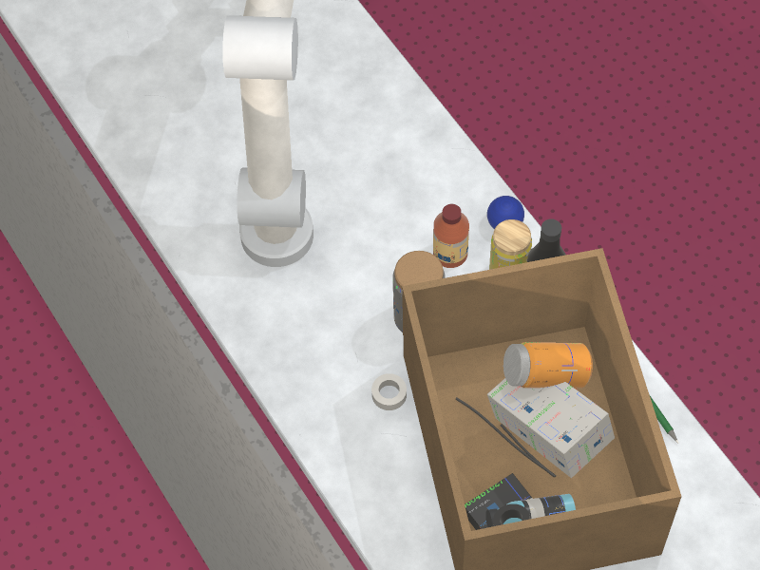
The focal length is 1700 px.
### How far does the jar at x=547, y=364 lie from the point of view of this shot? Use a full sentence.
The distance between the camera and the jar at x=547, y=364 comes out to 8.0 ft.

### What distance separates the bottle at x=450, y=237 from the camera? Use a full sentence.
The camera sees the bottle at x=450, y=237 at a depth of 8.7 ft.

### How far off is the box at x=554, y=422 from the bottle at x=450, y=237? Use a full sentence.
Measured in 3D, the distance from the bottle at x=450, y=237 to the box at x=554, y=422 is 1.3 ft.

